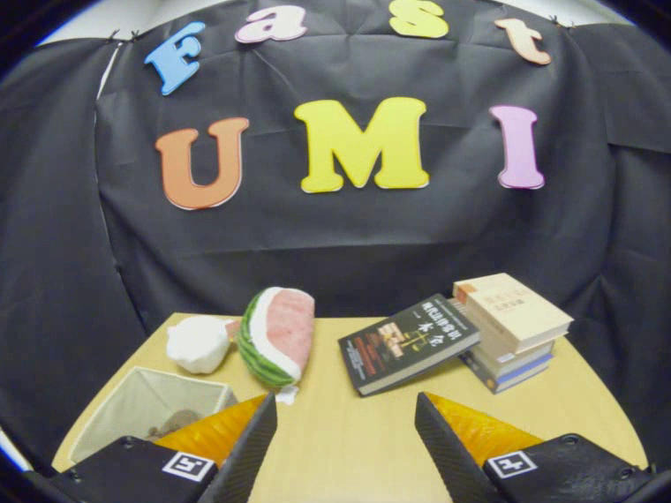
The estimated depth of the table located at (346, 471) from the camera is 0.30 m.
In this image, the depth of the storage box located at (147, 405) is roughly 0.35 m.
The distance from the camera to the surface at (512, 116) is 0.63 m.
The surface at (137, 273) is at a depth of 0.89 m.
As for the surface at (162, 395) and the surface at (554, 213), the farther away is the surface at (554, 213).
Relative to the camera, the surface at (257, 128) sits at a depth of 0.75 m.
